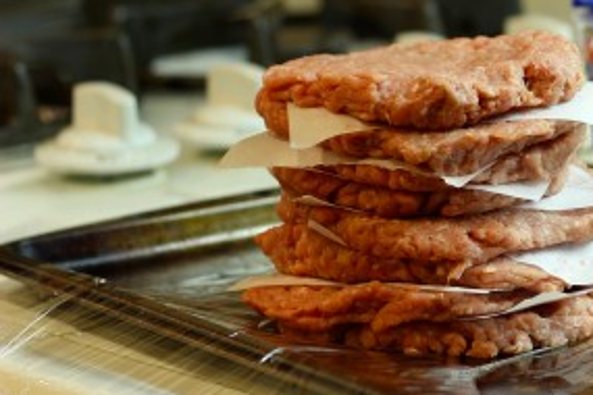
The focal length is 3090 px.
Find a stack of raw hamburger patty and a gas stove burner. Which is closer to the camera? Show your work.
Stack of raw hamburger patty: at (444, 202), depth ~ 94.6 cm
Gas stove burner: at (413, 3), depth ~ 135.5 cm
Comparison: 94.6 < 135.5
Closer to the camera: stack of raw hamburger patty
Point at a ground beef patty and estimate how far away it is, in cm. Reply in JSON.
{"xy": [388, 304], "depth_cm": 93.7}
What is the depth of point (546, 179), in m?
0.957
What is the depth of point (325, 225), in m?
0.961
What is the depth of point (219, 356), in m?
0.946
